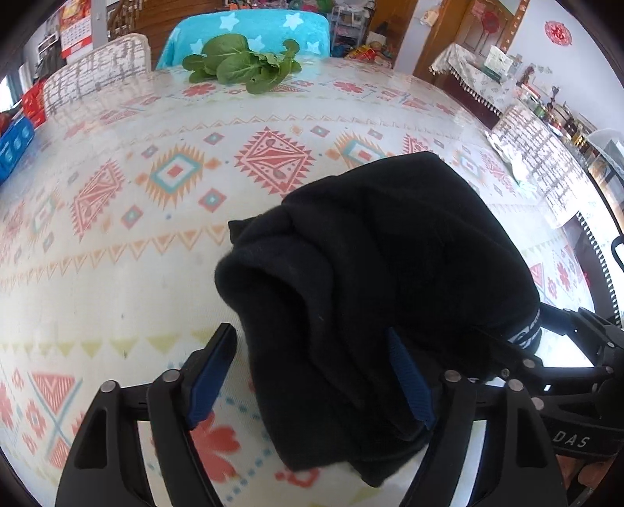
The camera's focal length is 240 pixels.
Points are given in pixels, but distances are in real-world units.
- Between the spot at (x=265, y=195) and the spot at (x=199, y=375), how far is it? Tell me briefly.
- The spot at (x=199, y=375) and the spot at (x=265, y=195) are 14.2cm apart.
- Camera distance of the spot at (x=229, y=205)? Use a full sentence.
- The distance between the lens and the spot at (x=229, y=205) is 17.1cm.
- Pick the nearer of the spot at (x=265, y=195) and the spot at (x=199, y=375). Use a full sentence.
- Comparing the spot at (x=265, y=195) with the spot at (x=199, y=375), the nearer to the camera is the spot at (x=199, y=375).
